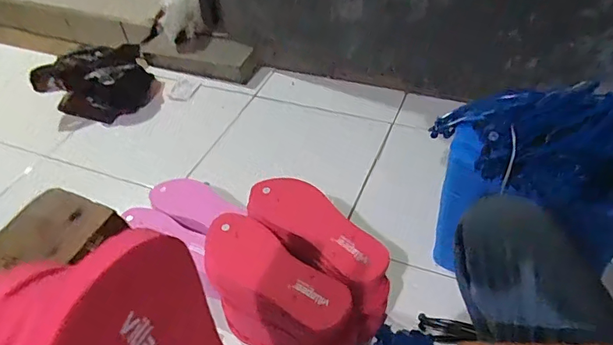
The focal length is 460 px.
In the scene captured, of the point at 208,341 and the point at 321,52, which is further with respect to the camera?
the point at 321,52

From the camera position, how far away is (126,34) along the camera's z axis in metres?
1.613

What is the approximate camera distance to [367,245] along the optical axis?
2.048 ft

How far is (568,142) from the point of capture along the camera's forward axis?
0.579 m

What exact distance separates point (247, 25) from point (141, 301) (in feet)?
3.721

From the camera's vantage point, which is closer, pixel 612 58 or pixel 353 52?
pixel 612 58

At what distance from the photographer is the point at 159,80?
1.315m

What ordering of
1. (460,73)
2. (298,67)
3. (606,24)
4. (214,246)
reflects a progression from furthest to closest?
(298,67) → (460,73) → (606,24) → (214,246)

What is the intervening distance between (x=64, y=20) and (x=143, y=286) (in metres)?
1.818

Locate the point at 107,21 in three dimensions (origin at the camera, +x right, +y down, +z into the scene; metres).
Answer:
(-0.691, -0.527, 1.594)

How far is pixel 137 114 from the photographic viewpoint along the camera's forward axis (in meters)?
1.219

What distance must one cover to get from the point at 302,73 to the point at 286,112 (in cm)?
13.1

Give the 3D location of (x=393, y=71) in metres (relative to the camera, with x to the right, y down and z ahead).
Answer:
(0.229, -0.267, 1.203)

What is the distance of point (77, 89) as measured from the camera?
1.183 meters

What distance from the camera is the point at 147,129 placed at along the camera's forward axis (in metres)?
1.230

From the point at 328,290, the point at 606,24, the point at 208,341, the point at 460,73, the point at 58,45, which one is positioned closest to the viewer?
the point at 208,341

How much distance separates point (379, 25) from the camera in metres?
1.084

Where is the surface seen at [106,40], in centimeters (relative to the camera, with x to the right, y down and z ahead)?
(-72.4, -47.9, 166.0)

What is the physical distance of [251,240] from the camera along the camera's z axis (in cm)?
66.5

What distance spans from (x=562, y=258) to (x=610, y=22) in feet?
2.087

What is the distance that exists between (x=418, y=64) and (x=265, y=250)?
0.749 meters

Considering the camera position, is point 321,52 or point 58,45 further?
point 58,45

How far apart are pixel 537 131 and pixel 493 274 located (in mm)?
237
